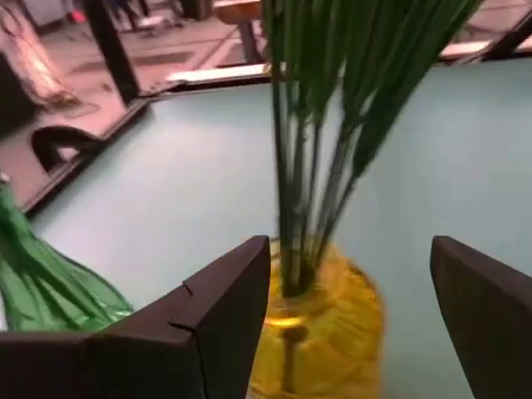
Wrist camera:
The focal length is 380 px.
[request] A time-of-flight sensor at the camera times light round trips. Which gives the shorter round trip: the green vase at column 59, row 297 or the yellow vase at column 319, row 346?
[reply] The yellow vase
[request] Suppose the frame were flipped horizontally; would the green vase at column 59, row 297 then be rightward of the yellow vase at column 319, row 346?
[reply] Yes
[request] In a depth map from this camera where larger values mean farther, would the yellow vase at column 319, row 346 have a larger value than the green vase at column 59, row 297?
[reply] No
[request] Which way would a fan aimed from the green vase at column 59, row 297 at the yellow vase at column 319, row 346 push the air, left or right as seen by the camera?
[reply] Right
